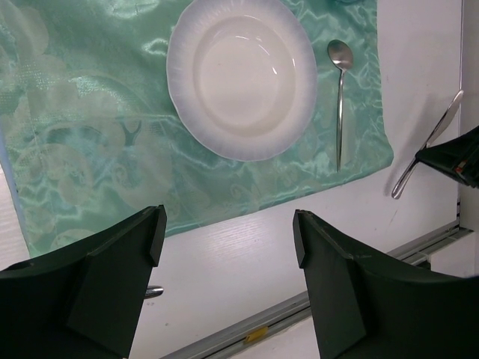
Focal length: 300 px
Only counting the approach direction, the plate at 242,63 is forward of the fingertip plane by 28.4 centimetres.
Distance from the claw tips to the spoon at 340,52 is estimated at 41.4 centimetres.
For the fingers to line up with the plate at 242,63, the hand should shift 0.7 centimetres to the right.
